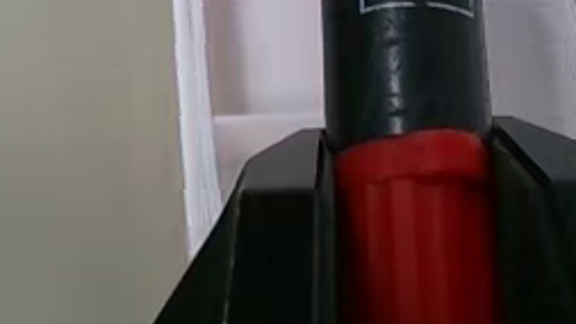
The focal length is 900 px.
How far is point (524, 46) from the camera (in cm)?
17.8
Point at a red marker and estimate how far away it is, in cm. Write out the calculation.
Position in the image: (408, 119)
Edge pixels: (324, 29), (481, 19)
Size in pixels = sqrt((481 - 324)**2 + (29 - 19)**2) = 157 px
Real size ~ 1.7 cm
Distance = focal length * real size / size in pixels = 900 * 1.7 / 157 = 9.7 cm
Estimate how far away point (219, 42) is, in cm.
16.7
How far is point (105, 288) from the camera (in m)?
0.144
